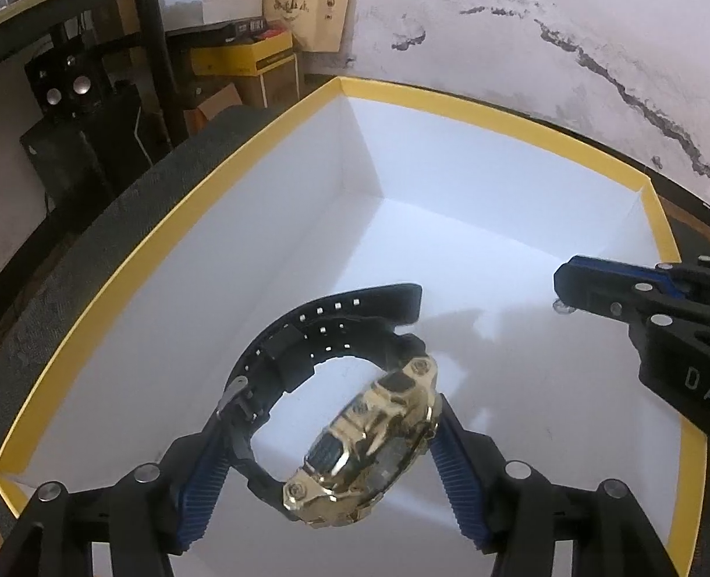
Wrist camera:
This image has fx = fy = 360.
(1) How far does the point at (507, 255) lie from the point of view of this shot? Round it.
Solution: I'd estimate 0.27 m.
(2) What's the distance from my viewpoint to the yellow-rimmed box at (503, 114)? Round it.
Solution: Maybe 0.21 m.
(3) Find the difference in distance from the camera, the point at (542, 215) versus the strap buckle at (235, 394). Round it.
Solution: Estimated 0.15 m.
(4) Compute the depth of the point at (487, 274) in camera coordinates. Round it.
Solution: The camera is 0.25 m from the point at (487, 274).
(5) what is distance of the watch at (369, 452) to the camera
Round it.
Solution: 0.07 m from the camera.
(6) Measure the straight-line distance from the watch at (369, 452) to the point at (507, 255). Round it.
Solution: The distance is about 0.24 m.
